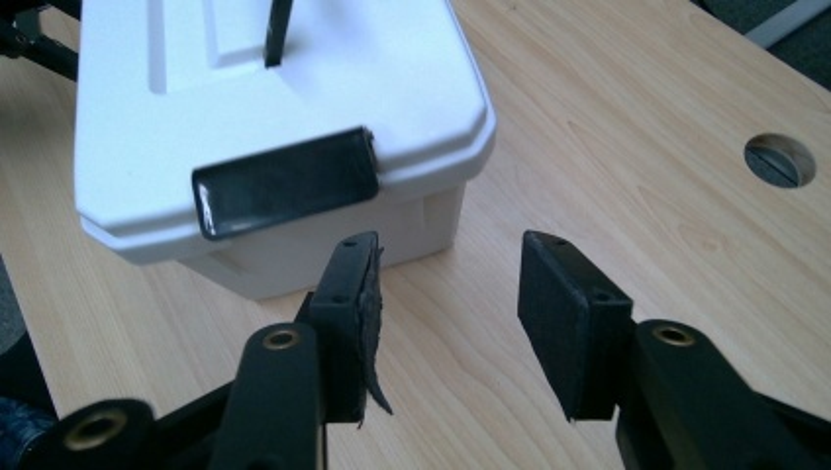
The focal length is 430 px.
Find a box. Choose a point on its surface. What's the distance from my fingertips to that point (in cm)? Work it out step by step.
Where the fingertips would meet: pixel (448, 267), depth ≈ 11.2 cm
Box: pixel (189, 108), depth ≈ 18.2 cm
Ahead = object depth - fingertip depth = 18.2 - 11.2 = 7.0 cm
Right of the fingertips ≈ -10.5 cm
Down from the fingertips ≈ -6.3 cm
Distance = sqrt(ahead^2 + right^2 + down^2) = sqrt(7.0^2 + (-10.5)^2 + (-6.3)^2) = 14.1 cm
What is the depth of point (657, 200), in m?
0.312
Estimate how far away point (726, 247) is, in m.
0.296
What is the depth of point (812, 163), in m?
0.318
